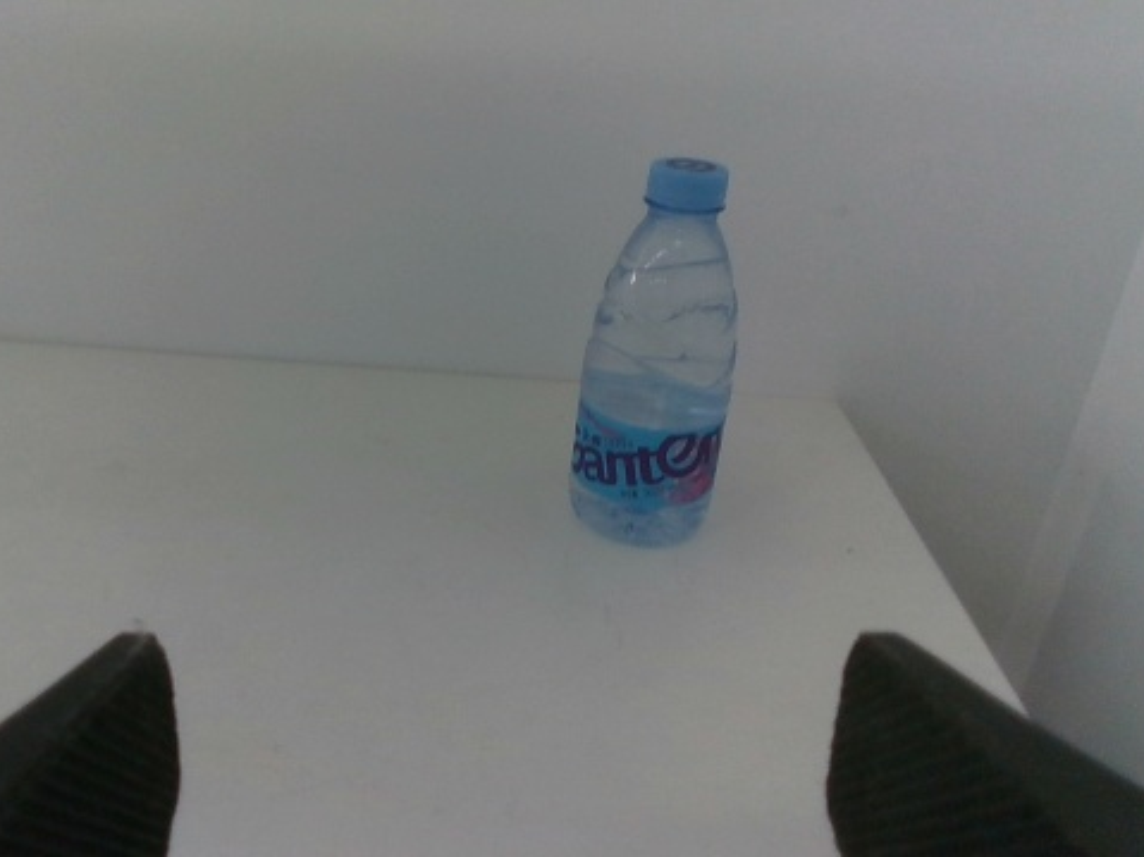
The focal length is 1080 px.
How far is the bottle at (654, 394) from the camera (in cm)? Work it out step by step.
Real size ~ 16.7 cm
Endpoints: (635, 541), (686, 158)
Apparent size = sqrt((686 - 635)**2 + (541 - 158)**2) = 386 px
Distance = focal length * real size / apparent size = 1080 * 16.7 / 386 = 46.7 cm
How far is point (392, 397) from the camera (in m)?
0.617
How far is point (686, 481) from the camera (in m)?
0.468
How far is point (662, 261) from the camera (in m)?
0.441
